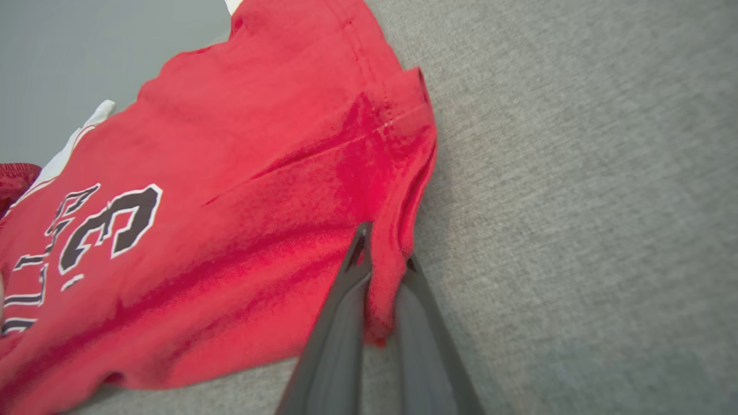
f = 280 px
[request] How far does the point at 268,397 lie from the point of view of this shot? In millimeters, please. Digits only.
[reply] 91
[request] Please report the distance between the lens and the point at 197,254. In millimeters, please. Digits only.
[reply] 111
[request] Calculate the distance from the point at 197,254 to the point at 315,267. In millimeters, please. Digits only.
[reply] 50
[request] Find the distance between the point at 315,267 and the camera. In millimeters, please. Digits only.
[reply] 99
